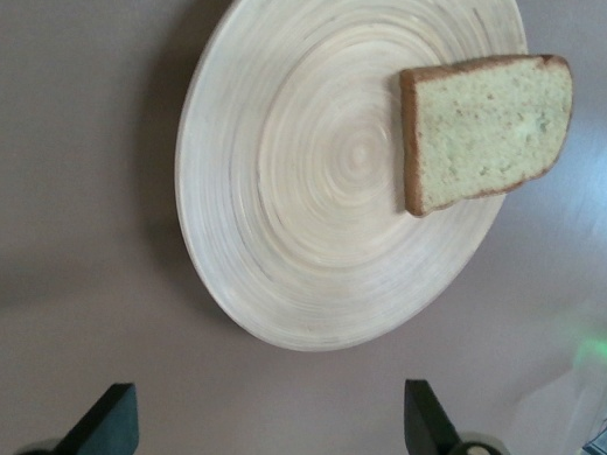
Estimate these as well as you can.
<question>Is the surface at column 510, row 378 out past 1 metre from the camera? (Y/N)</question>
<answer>N</answer>
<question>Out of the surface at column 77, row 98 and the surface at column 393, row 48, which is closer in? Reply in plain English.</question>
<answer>The surface at column 77, row 98, I think.</answer>
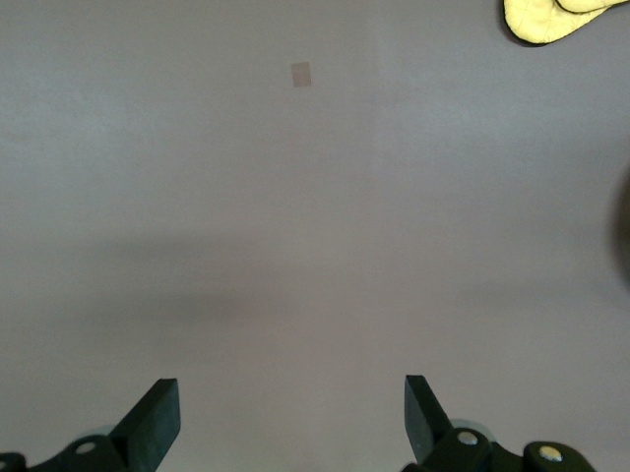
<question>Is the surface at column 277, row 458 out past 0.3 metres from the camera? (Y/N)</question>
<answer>Y</answer>
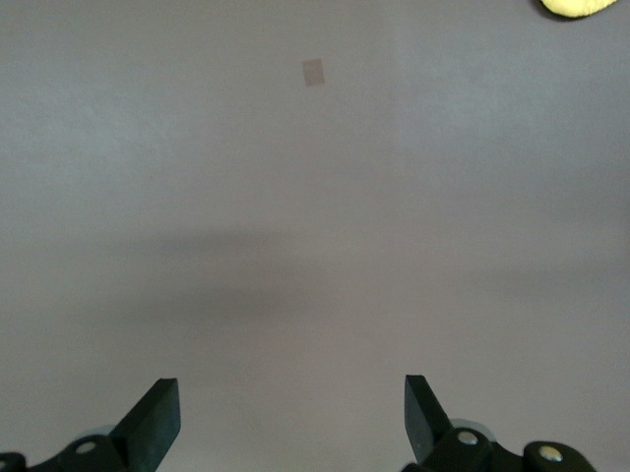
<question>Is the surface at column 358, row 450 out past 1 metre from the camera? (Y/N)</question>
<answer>N</answer>
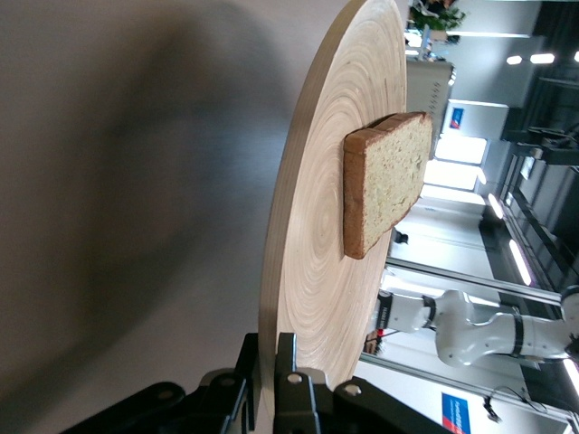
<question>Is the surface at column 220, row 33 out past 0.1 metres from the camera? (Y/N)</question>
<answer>Y</answer>
